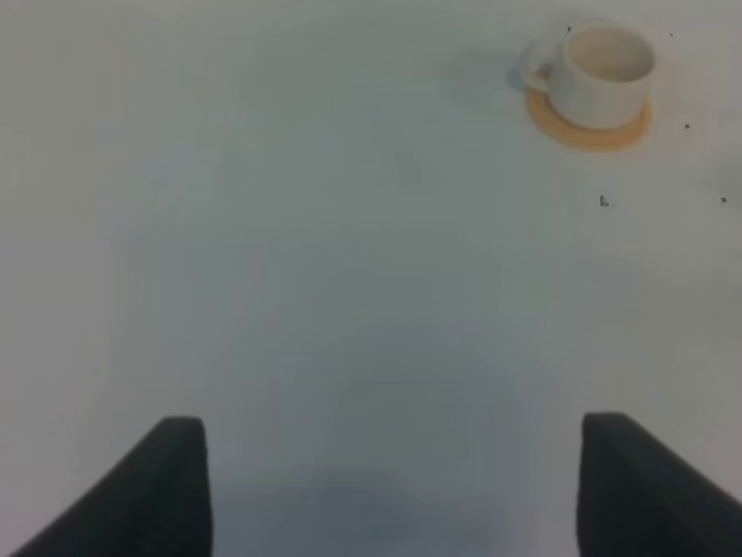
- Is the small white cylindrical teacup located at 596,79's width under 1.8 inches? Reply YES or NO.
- NO
